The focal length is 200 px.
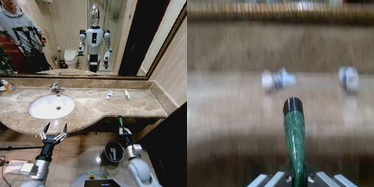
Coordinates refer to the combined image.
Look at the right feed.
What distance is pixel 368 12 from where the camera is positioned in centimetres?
65.1

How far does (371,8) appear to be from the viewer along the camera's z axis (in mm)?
642

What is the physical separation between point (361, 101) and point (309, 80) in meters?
0.223

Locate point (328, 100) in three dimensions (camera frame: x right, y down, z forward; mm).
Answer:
(113, 12, 470)

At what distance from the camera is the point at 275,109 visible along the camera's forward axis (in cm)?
39.9

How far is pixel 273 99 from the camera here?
0.462 m

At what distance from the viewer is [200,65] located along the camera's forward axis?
72.5 centimetres

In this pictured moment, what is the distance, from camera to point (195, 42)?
2.340 feet

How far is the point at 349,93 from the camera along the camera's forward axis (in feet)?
1.700

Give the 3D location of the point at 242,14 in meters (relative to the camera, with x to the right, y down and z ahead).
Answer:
(-0.124, -0.196, 0.682)

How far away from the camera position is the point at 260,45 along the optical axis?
0.703 m

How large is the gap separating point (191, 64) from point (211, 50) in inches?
3.33

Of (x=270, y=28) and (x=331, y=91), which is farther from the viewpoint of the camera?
(x=270, y=28)

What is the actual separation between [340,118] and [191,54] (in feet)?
1.854

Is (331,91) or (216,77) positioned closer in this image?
(331,91)

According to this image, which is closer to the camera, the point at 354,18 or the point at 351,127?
the point at 351,127

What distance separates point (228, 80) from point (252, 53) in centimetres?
12.2
